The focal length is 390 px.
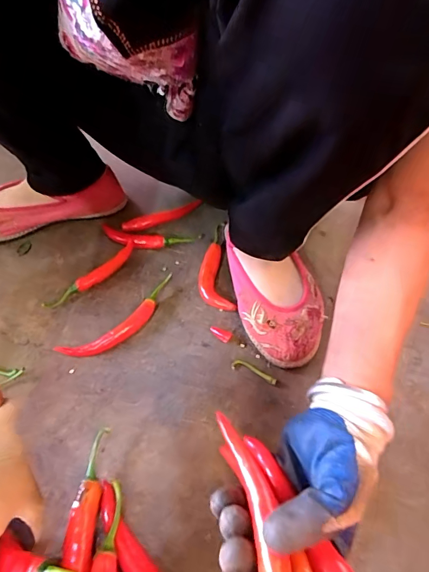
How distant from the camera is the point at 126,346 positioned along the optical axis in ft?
1.392

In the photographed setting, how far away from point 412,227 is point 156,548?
33.5 centimetres

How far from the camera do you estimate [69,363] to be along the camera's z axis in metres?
0.407

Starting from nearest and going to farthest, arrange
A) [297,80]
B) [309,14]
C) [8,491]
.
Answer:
1. [309,14]
2. [297,80]
3. [8,491]

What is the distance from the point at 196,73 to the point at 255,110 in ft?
0.296

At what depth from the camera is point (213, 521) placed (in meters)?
0.321

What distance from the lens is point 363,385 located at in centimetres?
31.0

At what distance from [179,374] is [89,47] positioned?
0.961ft

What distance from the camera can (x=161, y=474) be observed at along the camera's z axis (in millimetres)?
342

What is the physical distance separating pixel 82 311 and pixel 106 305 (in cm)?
2.8

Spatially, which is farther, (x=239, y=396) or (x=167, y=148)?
(x=167, y=148)

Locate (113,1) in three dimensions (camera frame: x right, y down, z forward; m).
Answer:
(-0.049, -0.137, 0.189)

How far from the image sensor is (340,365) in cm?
32.1

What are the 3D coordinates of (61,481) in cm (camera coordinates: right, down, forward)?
(-13.1, 16.7, 33.4)

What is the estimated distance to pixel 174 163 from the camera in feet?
1.521

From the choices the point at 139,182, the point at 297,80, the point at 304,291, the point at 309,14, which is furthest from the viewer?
the point at 139,182

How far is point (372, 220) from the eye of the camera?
35.9 cm

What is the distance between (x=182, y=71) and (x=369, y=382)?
265mm

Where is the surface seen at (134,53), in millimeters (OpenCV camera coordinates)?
(-47, -136, 228)

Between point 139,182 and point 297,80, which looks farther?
point 139,182

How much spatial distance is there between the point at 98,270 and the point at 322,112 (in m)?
0.363

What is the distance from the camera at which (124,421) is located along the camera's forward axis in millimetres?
370

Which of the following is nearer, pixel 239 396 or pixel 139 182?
pixel 239 396
